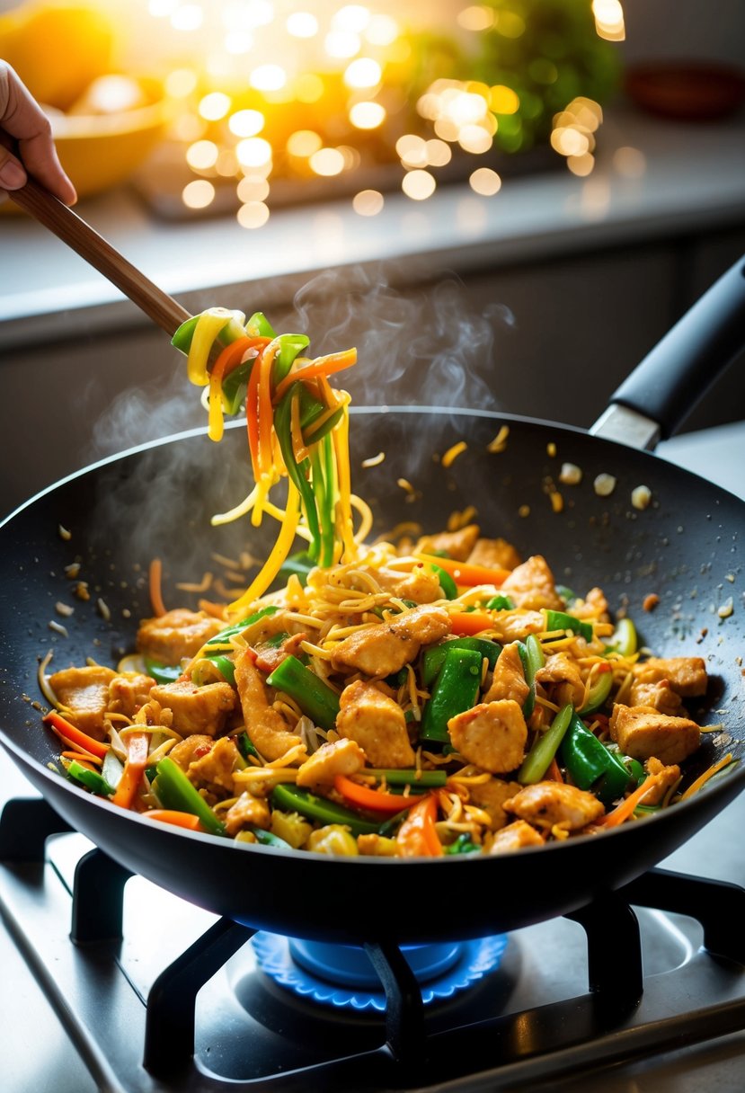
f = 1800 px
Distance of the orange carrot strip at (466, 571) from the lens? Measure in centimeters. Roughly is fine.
86 centimeters
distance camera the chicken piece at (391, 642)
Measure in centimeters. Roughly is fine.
74 centimeters
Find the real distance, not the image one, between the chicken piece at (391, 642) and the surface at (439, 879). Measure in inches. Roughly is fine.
7 inches
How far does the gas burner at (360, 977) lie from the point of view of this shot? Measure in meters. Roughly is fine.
0.70 meters
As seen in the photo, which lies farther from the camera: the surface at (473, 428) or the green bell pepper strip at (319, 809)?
the surface at (473, 428)
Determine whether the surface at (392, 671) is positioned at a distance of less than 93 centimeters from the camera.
yes
